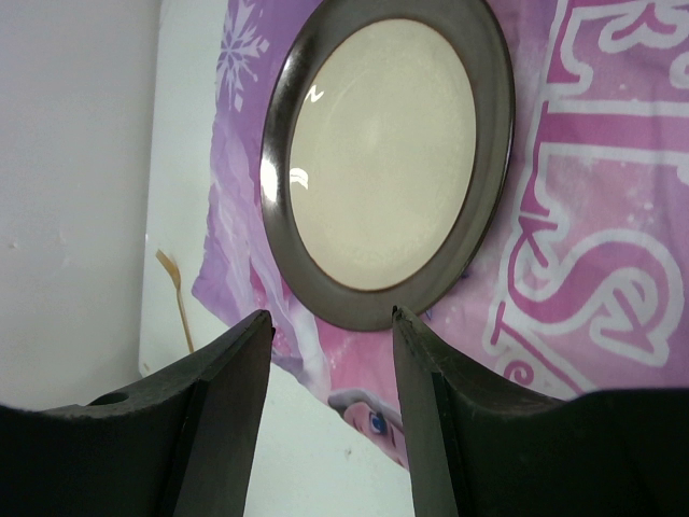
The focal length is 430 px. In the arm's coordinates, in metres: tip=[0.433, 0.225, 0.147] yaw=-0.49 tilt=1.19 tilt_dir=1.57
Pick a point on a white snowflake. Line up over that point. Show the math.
White snowflake: pixel (242, 47)
Spot straight below the gripper: (496, 308)
Gap right in the picture ≈ -0.249 m
Gap up in the picture ≈ 0.255 m
Picture right, in the arm's axes = (cos(yaw), sin(yaw)) = (cos(-0.49), sin(-0.49)) = (0.882, -0.471)
Picture up, in the arm's axes = (-sin(yaw), cos(yaw)) = (0.471, 0.882)
Move = gap right × picture right + gap up × picture up = -0.249 × (0.882, -0.471) + 0.255 × (0.471, 0.882) = (-0.100, 0.342) m
Target = tip + move = (0.433, 0.225) + (-0.100, 0.342) = (0.333, 0.567) m
Distance to move = √((-0.100)² + 0.342²) = 0.356 m
Already lined up (within 0.02 m)? 0.356 ≥ 0.02, so no
